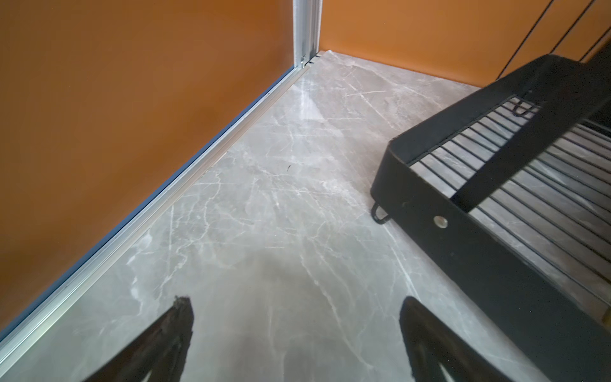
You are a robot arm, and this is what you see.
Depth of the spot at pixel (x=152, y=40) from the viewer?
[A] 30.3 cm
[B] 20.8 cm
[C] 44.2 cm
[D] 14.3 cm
B

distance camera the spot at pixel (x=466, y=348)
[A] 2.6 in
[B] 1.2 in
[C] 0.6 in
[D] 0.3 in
A

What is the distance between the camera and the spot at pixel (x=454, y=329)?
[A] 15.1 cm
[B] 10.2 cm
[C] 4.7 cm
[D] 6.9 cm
A

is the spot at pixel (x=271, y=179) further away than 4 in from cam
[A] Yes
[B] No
A

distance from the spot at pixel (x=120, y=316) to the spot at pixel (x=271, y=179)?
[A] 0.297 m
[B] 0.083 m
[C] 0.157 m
C

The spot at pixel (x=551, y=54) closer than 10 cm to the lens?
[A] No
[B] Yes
A

